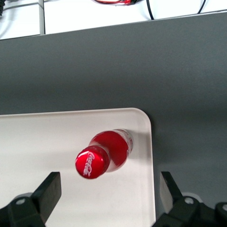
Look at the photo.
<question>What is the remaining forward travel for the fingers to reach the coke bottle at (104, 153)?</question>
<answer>1.4 centimetres</answer>
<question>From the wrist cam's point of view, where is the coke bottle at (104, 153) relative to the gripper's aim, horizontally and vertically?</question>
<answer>left by 0.4 centimetres / up by 1.5 centimetres</answer>
